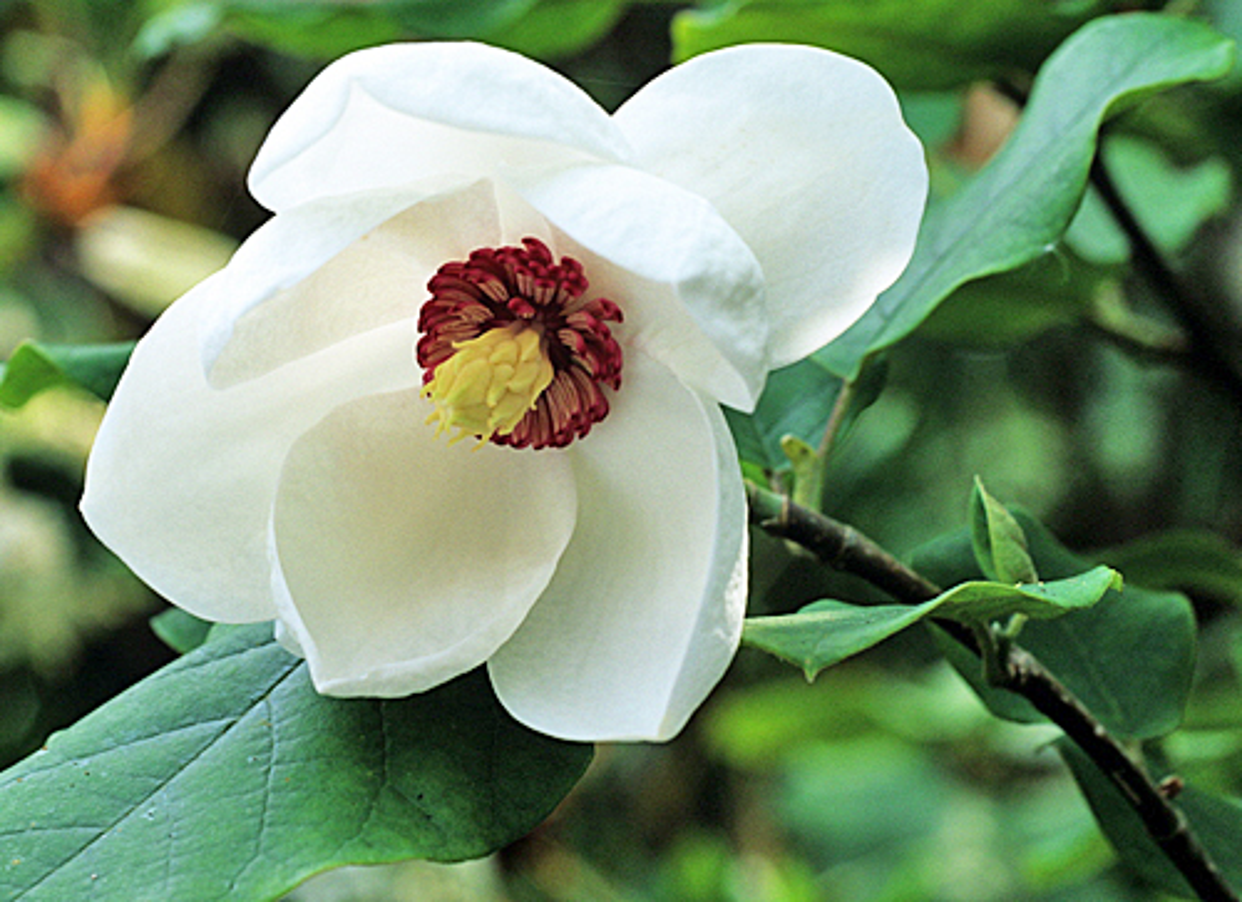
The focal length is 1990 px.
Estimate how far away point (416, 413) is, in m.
0.227
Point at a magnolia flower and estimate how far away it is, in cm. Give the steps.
Location: (507, 373)
Edges: (180, 605), (888, 98)
Size in the image = √((888 − 180)² + (605 − 98)²) = 871 px
Real size ≈ 9.4 cm
Depth = focal length × real size / size in the image = 1990 × 9.4 / 871 = 21.5 cm
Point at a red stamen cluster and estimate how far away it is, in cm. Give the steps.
Location: (540, 309)
Edges: (455, 262), (607, 406)
Size in the image = √((607 − 455)² + (406 − 262)²) = 209 px
Real size ≈ 2.4 cm
Depth = focal length × real size / size in the image = 1990 × 2.4 / 209 = 22.9 cm
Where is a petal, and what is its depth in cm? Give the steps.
Location: (639, 575)
Edges: (589, 739), (689, 391)
Size in the image = √((689 − 589)² + (739 − 391)²) = 362 px
Real size ≈ 3.8 cm
Depth = focal length × real size / size in the image = 1990 × 3.8 / 362 = 20.9 cm
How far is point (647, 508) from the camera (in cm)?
21.7
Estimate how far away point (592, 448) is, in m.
0.224
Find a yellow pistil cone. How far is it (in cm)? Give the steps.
Location: (490, 383)
Edges: (435, 431), (542, 339)
Size in the image = √((542 − 435)² + (431 − 339)²) = 141 px
Real size ≈ 1.5 cm
Depth = focal length × real size / size in the image = 1990 × 1.5 / 141 = 21.2 cm
